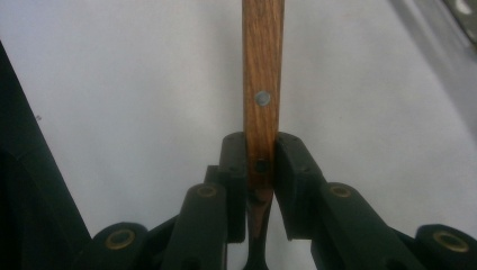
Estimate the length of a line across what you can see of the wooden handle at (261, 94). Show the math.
Physical span ≈ 1.1 cm
Endpoints: (244, 94), (278, 94)
Span in pixels = 278 − 244 = 34 px
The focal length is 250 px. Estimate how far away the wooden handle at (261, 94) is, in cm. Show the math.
Distance from the camera = focal length × physical span ÷ span in pixels = 250 × 1.1 ÷ 34 = 8.1 cm
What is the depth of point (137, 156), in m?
0.139
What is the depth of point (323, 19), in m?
0.141
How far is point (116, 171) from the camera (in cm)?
13.9
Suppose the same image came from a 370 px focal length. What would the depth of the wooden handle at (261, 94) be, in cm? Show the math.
Distance from the camera = focal length × physical span ÷ span in pixels = 370 × 1.1 ÷ 34 = 12.0 cm
